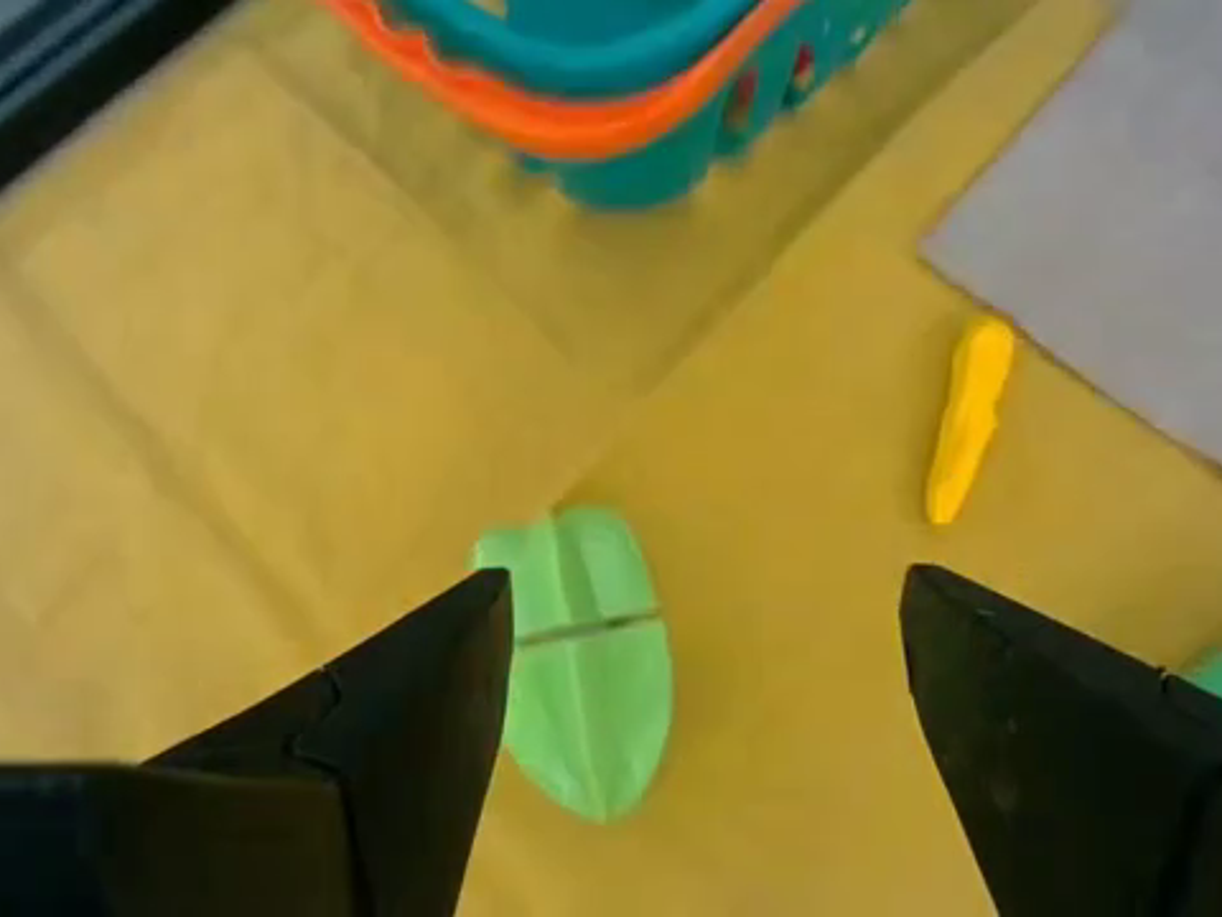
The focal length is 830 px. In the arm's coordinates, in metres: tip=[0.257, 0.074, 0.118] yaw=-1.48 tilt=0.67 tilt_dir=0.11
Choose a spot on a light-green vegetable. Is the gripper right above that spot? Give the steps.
Light-green vegetable: pixel (584, 655)
Spot straight below the gripper: (662, 672)
Gap right in the image ≈ -0.019 m
Gap up in the image ≈ 0.004 m
Image right, in the arm's axes = (cos(yaw), sin(yaw)) = (cos(-1.48), sin(-1.48)) = (0.091, -0.996)
Image up, in the arm's axes = (-sin(yaw), cos(yaw)) = (0.996, 0.091)
Move = gap right * image right + gap up * image up = -0.019 * (0.091, -0.996) + 0.004 * (0.996, 0.091) = (0.002, 0.019) m
New position = tip + move = (0.257, 0.074) + (0.002, 0.019) = (0.259, 0.093) m
Distance to move = sqrt(0.002^2 + 0.019^2) = 0.019 m
Lined up (within 0.02 m)? 0.019 < 0.02, so yes
